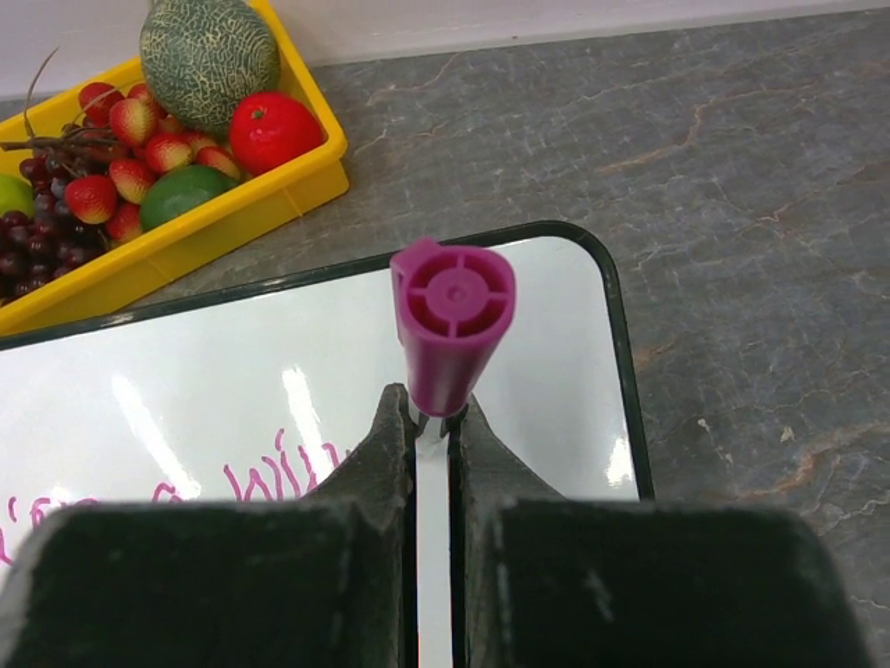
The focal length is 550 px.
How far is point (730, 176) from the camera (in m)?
0.42
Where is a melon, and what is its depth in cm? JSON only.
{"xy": [209, 52], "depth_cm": 44.6}
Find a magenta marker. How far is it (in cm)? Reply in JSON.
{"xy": [455, 291], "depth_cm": 6.3}
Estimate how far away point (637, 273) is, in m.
0.40
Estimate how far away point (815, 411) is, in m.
0.33
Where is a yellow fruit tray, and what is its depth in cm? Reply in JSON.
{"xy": [308, 181], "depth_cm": 44.6}
